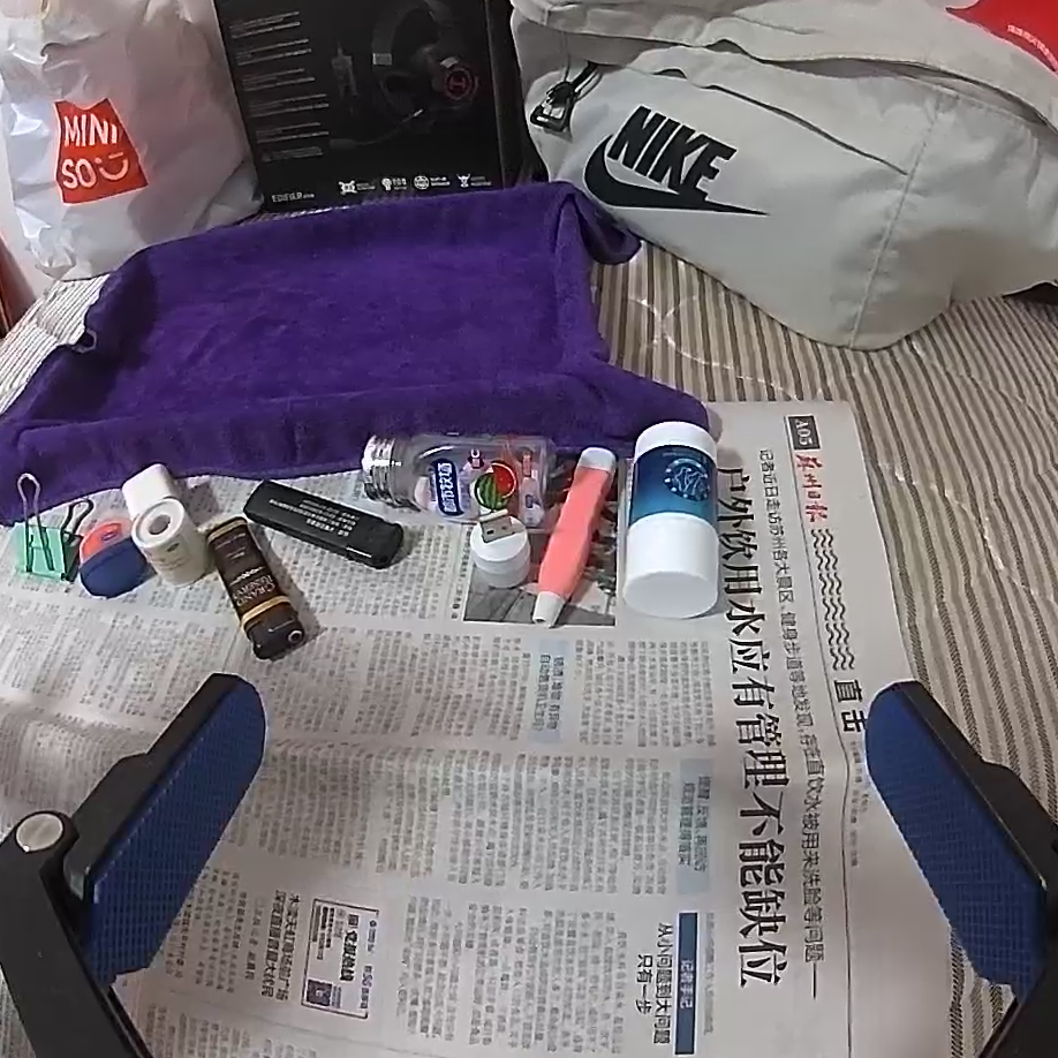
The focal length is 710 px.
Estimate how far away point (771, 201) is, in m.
0.34
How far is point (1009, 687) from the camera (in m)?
0.24
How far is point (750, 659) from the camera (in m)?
0.26
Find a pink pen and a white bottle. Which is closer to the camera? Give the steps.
Pink pen: pixel (572, 533), depth ≈ 28.9 cm
White bottle: pixel (670, 521), depth ≈ 26.2 cm
Compare the depths: 26.2 < 28.9
Closer to the camera: white bottle
